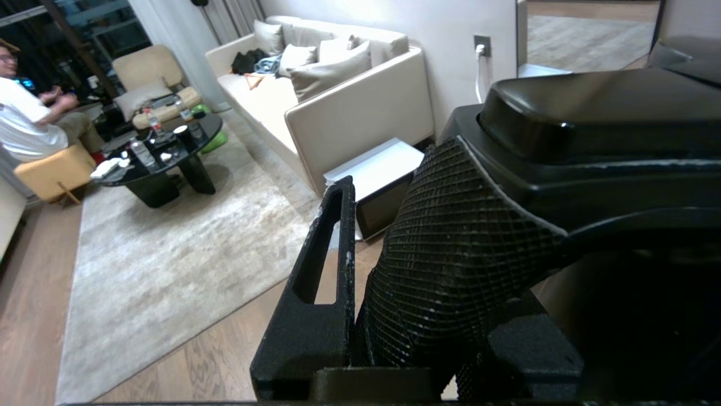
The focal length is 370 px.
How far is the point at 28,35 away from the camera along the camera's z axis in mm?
3636

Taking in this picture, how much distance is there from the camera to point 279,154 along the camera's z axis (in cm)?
249.7

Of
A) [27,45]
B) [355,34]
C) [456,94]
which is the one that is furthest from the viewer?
[27,45]

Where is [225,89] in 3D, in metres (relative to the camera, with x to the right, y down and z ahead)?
(-1.264, -1.097, 3.388)

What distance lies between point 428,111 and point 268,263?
128.9cm

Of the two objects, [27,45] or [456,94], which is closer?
[456,94]

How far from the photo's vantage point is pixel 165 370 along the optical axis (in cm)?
167.2

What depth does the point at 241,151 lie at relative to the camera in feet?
10.773

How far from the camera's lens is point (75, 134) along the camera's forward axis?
3424 mm

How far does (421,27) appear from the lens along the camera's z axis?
187.5cm

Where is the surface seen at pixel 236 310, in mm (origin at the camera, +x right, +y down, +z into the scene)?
(-633, 526, 1852)

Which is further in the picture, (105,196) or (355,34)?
(105,196)

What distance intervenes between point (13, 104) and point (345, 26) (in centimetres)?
271.0

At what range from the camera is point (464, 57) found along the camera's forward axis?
172.1 cm

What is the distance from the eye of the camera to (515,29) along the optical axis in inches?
55.37

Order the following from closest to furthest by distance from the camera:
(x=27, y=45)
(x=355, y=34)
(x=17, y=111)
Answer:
(x=355, y=34), (x=17, y=111), (x=27, y=45)

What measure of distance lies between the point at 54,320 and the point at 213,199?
46.85 inches

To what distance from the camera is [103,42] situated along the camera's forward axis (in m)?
3.779

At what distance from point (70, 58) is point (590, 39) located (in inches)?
202.67

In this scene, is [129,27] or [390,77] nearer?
[390,77]

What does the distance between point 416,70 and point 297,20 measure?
66.76 inches

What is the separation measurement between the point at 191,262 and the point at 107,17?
10.253 ft

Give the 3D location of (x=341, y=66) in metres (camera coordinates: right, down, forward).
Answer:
(-0.103, -0.750, 1.939)
